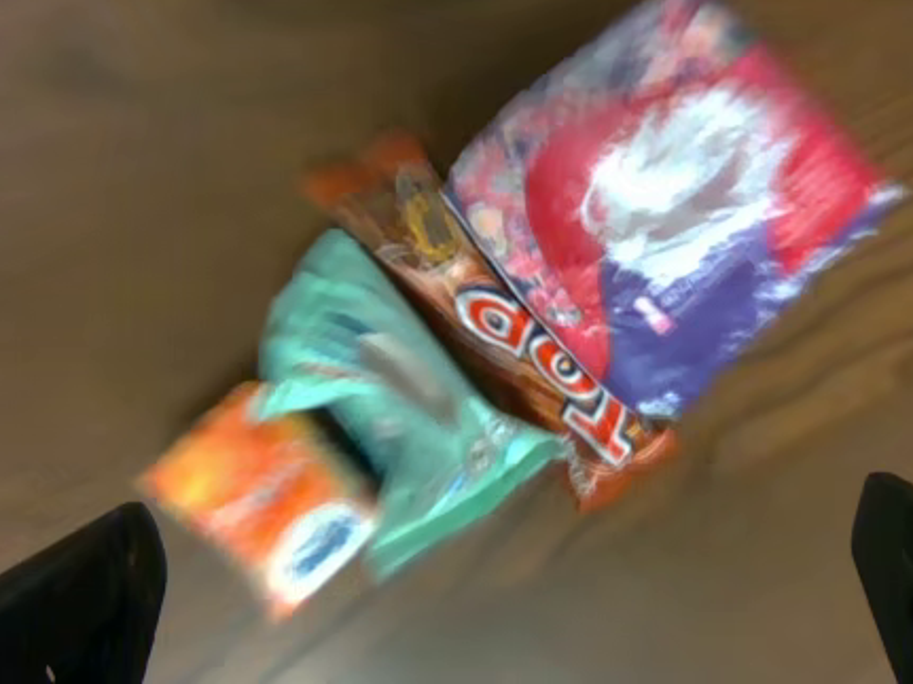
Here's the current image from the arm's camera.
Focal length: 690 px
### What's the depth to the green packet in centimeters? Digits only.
24.6

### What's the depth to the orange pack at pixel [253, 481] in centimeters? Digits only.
24.4

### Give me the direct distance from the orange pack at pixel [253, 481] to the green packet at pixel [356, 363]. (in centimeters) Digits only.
5.6

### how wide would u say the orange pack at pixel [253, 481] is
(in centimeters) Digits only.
5.0

